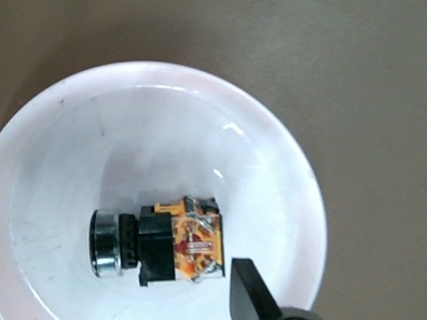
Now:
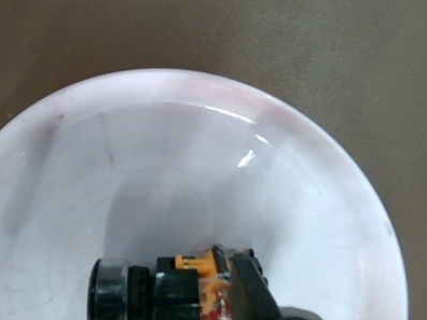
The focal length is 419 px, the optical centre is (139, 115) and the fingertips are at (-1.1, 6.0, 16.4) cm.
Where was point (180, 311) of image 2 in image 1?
[159, 242]
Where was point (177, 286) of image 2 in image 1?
[156, 225]
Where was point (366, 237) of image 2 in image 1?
[297, 184]
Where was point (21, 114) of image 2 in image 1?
[30, 101]
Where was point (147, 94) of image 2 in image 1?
[128, 81]
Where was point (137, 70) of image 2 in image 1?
[120, 63]
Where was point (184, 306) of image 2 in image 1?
[162, 238]
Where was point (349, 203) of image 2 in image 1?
[284, 158]
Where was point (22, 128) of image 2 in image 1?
[31, 112]
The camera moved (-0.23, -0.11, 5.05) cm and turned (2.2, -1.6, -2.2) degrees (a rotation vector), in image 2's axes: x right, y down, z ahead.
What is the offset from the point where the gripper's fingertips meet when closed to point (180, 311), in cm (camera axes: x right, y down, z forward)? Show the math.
Match in image 1: (159, 242)
Lens distortion: small
Without the rotation = (159, 242) rotated by (-2.2, 1.6, 2.2) degrees = (166, 261)
Disparity in y = 261 - 311 = -50 px
Pixels from centre = 261 - 115 = 146 px
Depth = (focal length * move down - pixels from centre * move ahead) / disparity = (419 * (-0.11) - 146 * 5.05) / (-50) = (-46.09 - 737.3) / (-50) = -783.39 / (-50) = 15.7 cm
Right of the camera = (x - centre x) * depth / focal length = (180 - 139) * 15.7 / 419 = 1.5 cm
Down from the camera = (y - centre y) * depth / focal length = (311 - 115) * 15.7 / 419 = 7.3 cm
From the fingertips = (right, down, depth) - fingertips = (1.5, 7.3, 15.7) - (-1.1, 6.0, 16.4) = (2.6, 1.3, -0.7) cm
Would closing now pinch that exact spot? maybe
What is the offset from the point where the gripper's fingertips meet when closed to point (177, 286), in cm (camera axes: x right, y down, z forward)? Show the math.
Match in image 1: (156, 225)
Lens distortion: small
Without the rotation = (156, 225) rotated by (-2.2, 1.6, 2.2) degrees = (163, 243)
Disparity in y = 243 - 286 = -43 px
Pixels from centre = 243 - 115 = 128 px
Depth = (focal length * move down - pixels from centre * move ahead) / disparity = (419 * (-0.11) - 128 * 5.05) / (-43) = (-46.09 - 646.4) / (-43) = -692.49 / (-43) = 16.1 cm
Right of the camera = (x - centre x) * depth / focal length = (177 - 139) * 16.1 / 419 = 1.5 cm
Down from the camera = (y - centre y) * depth / focal length = (286 - 115) * 16.1 / 419 = 6.6 cm
From the fingertips = (right, down, depth) - fingertips = (1.5, 6.6, 16.1) - (-1.1, 6.0, 16.4) = (2.6, 0.6, -0.3) cm
Would closing now pinch that exact spot? maybe
